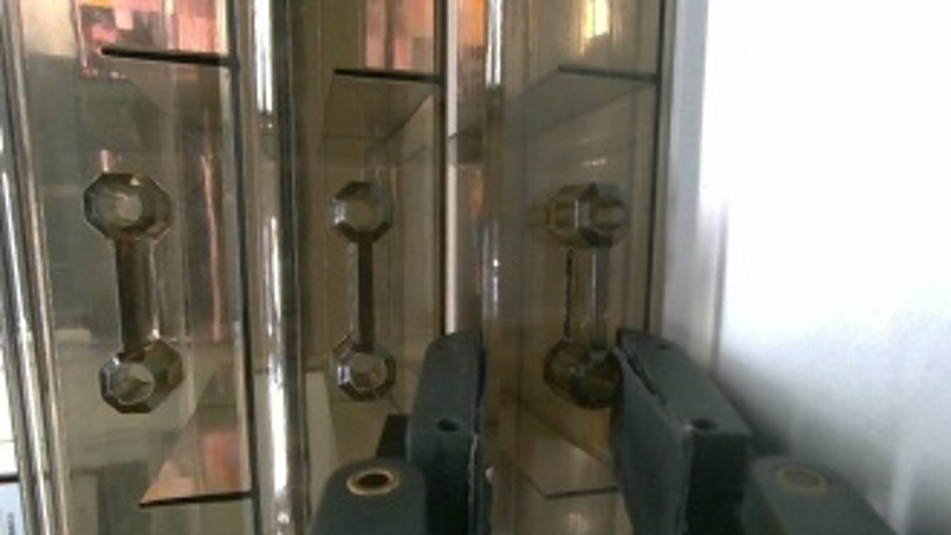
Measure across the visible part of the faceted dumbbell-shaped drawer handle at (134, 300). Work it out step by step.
Physical size: about 3.2 cm
Edges: (124, 176), (144, 412)
Apparent size = sqrt((144 - 124)^2 + (412 - 176)^2) = 237 px
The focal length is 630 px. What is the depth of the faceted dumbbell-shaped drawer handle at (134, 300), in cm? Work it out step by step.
Depth = focal length * physical size / apparent size = 630 * 3.2 / 237 = 8.5 cm
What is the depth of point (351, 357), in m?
0.09
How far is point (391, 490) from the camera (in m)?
0.07
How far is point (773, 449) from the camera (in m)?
0.08
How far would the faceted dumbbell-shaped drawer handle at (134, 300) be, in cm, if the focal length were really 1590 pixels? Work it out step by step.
Depth = focal length * physical size / apparent size = 1590 * 3.2 / 237 = 21.5 cm
